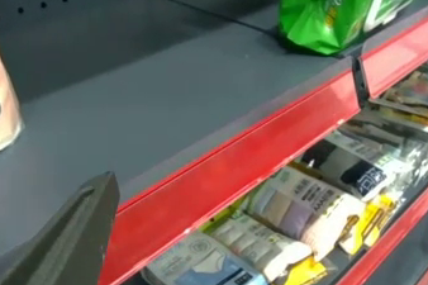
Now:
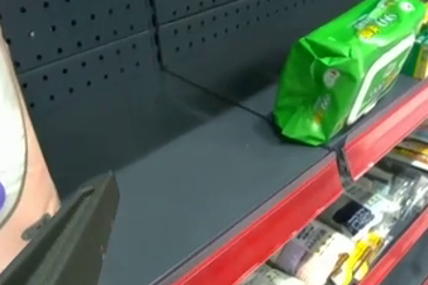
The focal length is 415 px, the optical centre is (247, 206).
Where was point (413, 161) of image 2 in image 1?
[425, 127]
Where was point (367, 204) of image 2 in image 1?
[378, 164]
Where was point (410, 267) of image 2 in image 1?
[419, 246]
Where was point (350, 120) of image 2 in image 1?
[367, 26]
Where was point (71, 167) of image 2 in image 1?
[37, 75]
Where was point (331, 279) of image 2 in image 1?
[339, 244]
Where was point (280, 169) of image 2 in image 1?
[286, 73]
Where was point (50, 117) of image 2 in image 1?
[18, 33]
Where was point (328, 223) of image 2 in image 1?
[336, 184]
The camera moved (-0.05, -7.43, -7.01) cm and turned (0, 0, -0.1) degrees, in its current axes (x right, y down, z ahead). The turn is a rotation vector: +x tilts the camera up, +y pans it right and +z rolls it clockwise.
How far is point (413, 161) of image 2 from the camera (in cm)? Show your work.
Match in image 1: (425, 127)
Lens distortion: small
Corrected for the turn = (425, 127) rotated by (0, 0, 0.1) degrees = (425, 127)
Shift in y = 127 - 161 = -34 px
Pixels from centre = 127 - 206 = -79 px
Depth = (focal length × move down - pixels from centre × move ahead) / shift = (415 × (-7.43) - (-79) × (-7.01)) / (-34) = (-3083.45 - 553.79) / (-34) = -3637.24 / (-34) = 107.0 cm
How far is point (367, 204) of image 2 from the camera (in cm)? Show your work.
Match in image 1: (378, 164)
Lens distortion: small
Corrected for the turn = (378, 164) rotated by (0, 0, 0.1) degrees = (378, 164)
Shift in y = 164 - 204 = -40 px
Pixels from centre = 164 - 206 = -42 px
Depth = (focal length × move down - pixels from centre × move ahead) / shift = (415 × (-7.43) - (-42) × (-7.01)) / (-40) = (-3083.45 - 294.42) / (-40) = -3377.87 / (-40) = 84.4 cm
